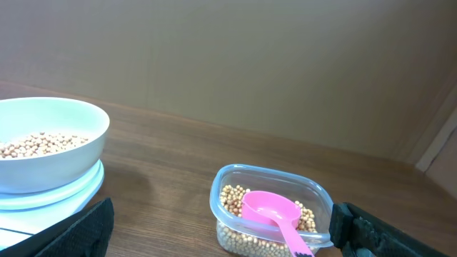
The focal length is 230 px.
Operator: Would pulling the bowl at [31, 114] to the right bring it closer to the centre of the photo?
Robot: yes
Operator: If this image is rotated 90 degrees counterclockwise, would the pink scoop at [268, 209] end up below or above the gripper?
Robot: above
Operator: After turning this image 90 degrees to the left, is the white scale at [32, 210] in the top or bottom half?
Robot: bottom
